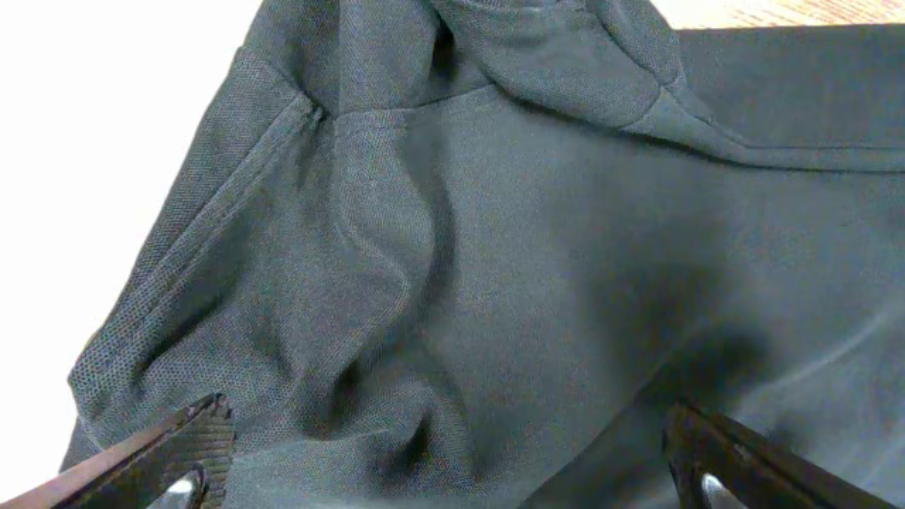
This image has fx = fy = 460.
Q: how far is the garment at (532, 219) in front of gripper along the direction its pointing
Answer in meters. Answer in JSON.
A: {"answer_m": 0.107}
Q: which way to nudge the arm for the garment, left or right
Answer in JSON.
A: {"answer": "right"}
